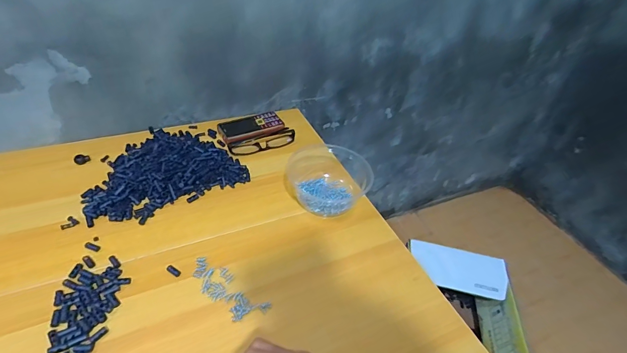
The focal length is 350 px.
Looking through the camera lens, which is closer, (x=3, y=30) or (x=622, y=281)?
(x=3, y=30)

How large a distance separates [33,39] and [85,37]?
68mm

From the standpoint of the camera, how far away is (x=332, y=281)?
0.477 metres

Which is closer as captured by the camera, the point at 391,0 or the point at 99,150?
the point at 99,150

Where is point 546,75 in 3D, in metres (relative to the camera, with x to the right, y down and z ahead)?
(0.801, -0.347, 1.191)

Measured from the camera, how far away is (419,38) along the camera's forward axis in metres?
0.847

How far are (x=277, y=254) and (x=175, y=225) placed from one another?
15.9 cm

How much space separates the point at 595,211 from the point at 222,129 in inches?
48.79

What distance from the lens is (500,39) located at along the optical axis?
1011mm

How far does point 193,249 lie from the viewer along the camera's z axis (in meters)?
0.482

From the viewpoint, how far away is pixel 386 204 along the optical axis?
1.212m

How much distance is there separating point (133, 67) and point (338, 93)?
442 millimetres

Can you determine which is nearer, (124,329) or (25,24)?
(124,329)

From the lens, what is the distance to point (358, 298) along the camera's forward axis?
1.514 feet

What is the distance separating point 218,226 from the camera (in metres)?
0.528

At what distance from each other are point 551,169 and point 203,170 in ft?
4.468

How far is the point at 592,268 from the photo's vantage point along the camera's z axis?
46.61 inches

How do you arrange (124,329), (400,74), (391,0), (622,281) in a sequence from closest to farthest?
1. (124,329)
2. (391,0)
3. (400,74)
4. (622,281)

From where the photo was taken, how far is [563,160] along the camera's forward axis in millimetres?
1308

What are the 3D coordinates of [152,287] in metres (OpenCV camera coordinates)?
(-0.199, 0.138, 0.429)

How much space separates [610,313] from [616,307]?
0.080 feet

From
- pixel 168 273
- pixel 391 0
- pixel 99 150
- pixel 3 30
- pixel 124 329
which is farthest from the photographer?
pixel 391 0

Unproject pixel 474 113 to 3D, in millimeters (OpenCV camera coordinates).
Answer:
(561, -218, 1208)
